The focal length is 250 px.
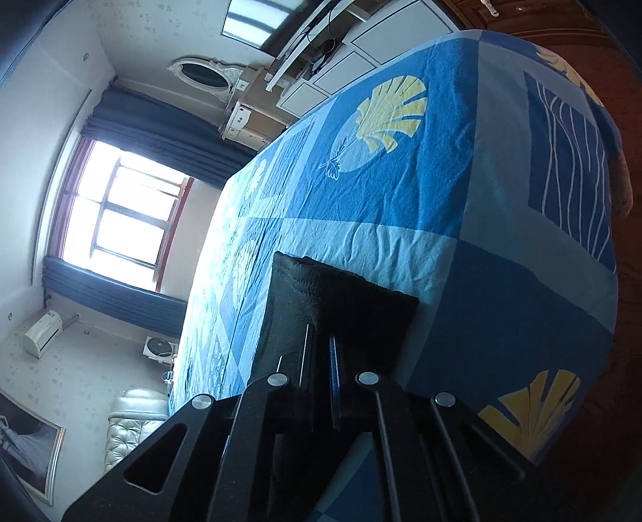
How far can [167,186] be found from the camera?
2.583 meters

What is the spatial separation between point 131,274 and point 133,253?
0.897 ft

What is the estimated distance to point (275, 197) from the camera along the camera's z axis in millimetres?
384

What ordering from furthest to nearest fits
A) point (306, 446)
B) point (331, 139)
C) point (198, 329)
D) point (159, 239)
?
point (159, 239)
point (198, 329)
point (331, 139)
point (306, 446)

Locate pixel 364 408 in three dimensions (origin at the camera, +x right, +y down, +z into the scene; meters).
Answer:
(0.013, 0.044, 0.068)

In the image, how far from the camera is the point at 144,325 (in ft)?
8.114

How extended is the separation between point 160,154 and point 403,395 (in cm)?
324.1

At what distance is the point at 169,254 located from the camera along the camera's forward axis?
267.9 centimetres

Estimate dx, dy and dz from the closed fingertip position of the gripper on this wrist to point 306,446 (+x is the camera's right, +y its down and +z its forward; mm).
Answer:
(-13, 79, 1)

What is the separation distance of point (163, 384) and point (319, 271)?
287.2 cm

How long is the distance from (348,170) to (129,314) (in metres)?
3.345

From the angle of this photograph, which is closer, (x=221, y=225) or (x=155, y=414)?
(x=221, y=225)

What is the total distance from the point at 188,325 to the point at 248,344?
1054mm

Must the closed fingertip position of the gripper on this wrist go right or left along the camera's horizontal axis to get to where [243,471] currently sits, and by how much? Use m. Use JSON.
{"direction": "left", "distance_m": 0.019}

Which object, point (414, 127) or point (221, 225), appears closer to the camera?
point (414, 127)

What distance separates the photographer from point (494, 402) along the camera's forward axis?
7.3cm

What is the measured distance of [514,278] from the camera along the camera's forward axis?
84 mm

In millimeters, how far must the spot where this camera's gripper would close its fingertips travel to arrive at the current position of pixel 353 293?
29

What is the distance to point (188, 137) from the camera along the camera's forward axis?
91.98 inches

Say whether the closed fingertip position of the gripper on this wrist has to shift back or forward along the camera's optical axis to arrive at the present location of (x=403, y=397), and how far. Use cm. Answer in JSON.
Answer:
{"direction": "back", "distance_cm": 6.2}

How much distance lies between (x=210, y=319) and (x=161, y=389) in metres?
2.290

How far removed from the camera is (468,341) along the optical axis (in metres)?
0.094

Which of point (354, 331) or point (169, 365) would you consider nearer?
point (354, 331)

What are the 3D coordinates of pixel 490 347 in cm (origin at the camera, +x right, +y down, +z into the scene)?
(7.2, 3.4, 8.4)

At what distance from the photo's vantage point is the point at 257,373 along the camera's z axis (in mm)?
248

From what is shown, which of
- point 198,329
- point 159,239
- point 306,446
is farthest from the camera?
point 159,239

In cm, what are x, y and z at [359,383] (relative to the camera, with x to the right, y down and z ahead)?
(1.2, 3.8, 7.5)
